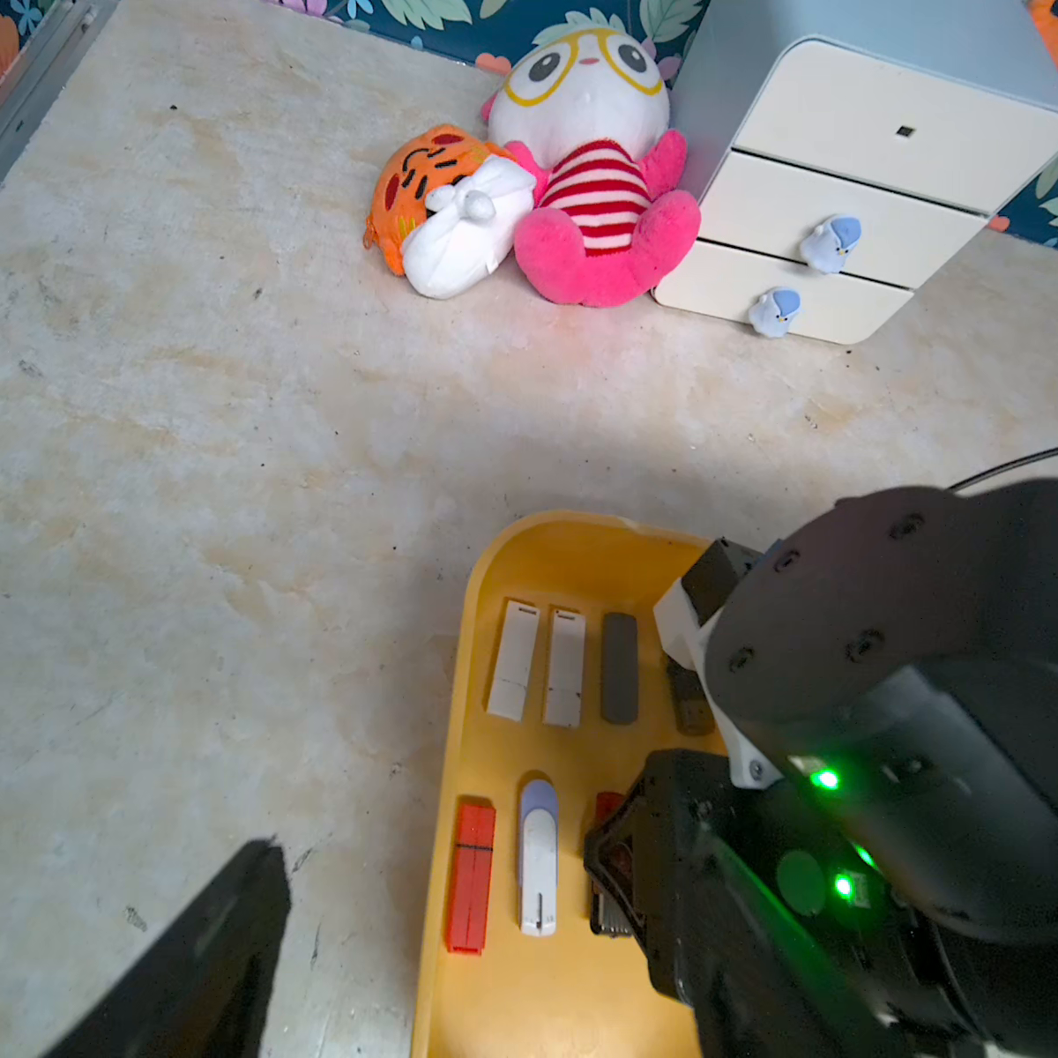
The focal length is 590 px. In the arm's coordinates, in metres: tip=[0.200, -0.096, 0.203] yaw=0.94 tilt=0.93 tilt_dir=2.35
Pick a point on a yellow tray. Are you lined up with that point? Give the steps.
Yellow tray: at (558, 994)
Going straight down, the gripper lands at: (409, 842)
Offset right in the picture ≈ 0.068 m
Offset up in the picture ≈ -0.057 m
Picture right, in the arm's axes = (cos(yaw), sin(yaw)) = (cos(0.94), sin(0.94)) = (0.590, 0.808)
Picture up, in the arm's axes = (-sin(yaw), cos(yaw)) = (-0.808, 0.590)
Move = offset right · picture right + offset up · picture up = 0.068 · (0.590, 0.808) + (-0.057) · (-0.808, 0.590) = (0.086, 0.021) m
Target = tip + move = (0.200, -0.096) + (0.086, 0.021) = (0.286, -0.075) m
Distance to move = √(0.086² + 0.021²) = 0.089 m
Lined up (within 0.02 m)? 0.089 ≥ 0.02, so no
